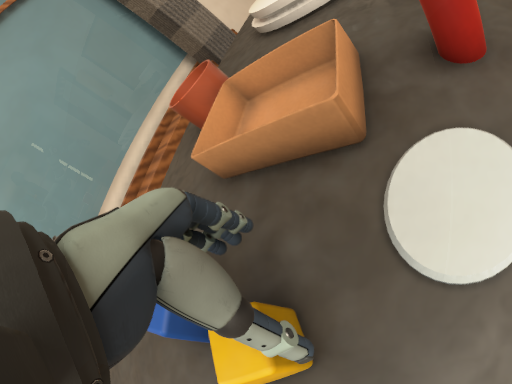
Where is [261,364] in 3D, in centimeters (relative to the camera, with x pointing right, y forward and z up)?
(0.3, 11.7, -9.7)

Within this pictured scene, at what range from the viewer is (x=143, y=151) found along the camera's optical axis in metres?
0.702

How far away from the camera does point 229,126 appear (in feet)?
1.163

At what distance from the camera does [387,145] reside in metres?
0.184

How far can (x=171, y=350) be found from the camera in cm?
24.6

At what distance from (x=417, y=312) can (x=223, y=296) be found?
119mm

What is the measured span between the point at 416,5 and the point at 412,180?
0.283 metres

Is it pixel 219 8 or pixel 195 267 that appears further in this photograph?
pixel 219 8

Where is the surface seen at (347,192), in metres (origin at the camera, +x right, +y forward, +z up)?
(0.074, 0.193, 0.000)

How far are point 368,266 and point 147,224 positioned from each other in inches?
5.58

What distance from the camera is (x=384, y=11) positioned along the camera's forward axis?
0.263 m

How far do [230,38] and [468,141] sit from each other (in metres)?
0.996

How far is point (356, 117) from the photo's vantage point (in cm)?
18.7

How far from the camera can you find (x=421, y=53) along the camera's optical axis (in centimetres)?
19.1

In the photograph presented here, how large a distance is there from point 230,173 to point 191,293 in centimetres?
24.4

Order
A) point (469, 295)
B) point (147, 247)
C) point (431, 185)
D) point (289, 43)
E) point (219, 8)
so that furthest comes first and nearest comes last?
point (219, 8), point (289, 43), point (431, 185), point (469, 295), point (147, 247)

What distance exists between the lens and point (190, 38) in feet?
2.440

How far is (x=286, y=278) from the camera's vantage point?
0.195 meters

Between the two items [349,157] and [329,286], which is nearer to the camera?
[329,286]

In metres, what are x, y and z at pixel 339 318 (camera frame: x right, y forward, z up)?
(0.057, 0.148, -0.087)

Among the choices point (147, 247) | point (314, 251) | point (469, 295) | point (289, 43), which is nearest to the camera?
point (147, 247)

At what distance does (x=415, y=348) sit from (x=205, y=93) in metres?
0.402

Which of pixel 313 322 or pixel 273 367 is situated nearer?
pixel 273 367
